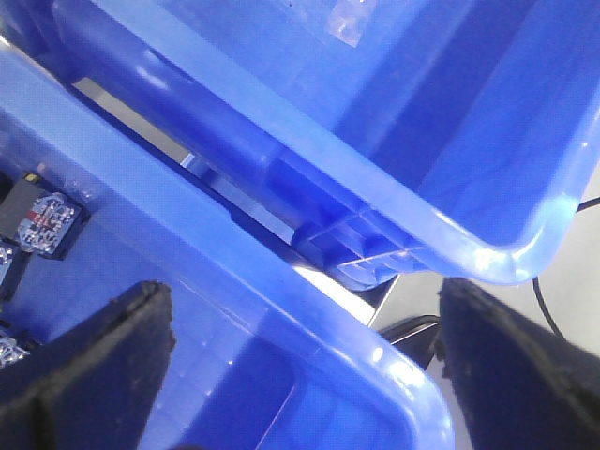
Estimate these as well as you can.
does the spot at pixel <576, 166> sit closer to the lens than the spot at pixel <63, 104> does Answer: No
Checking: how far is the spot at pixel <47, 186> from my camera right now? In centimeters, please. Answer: 26.2cm
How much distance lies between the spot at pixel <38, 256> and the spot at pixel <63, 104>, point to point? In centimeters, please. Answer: 16.0cm
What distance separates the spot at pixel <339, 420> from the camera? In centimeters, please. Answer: 22.0cm
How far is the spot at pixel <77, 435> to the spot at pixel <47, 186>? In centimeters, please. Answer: 22.1cm
